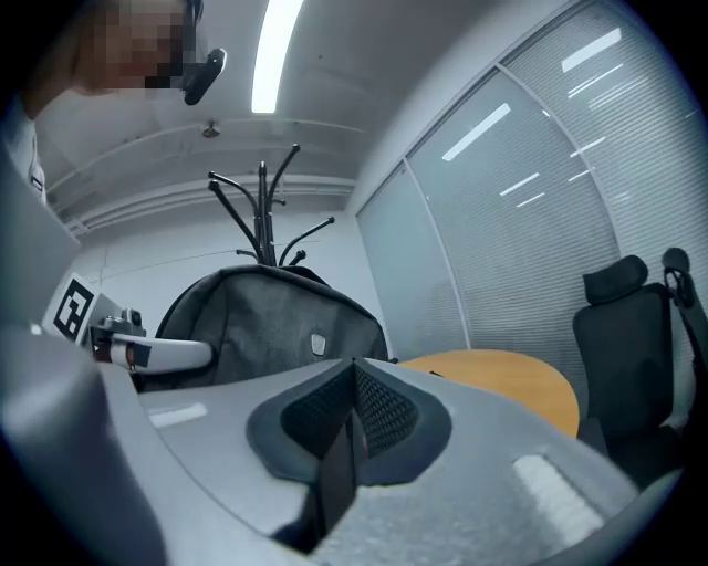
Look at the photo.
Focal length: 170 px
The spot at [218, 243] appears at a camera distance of 172 cm.
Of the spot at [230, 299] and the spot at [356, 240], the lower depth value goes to the spot at [230, 299].
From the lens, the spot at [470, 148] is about 81 cm away.
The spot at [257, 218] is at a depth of 41 cm.
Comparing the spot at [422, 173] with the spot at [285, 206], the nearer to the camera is the spot at [422, 173].
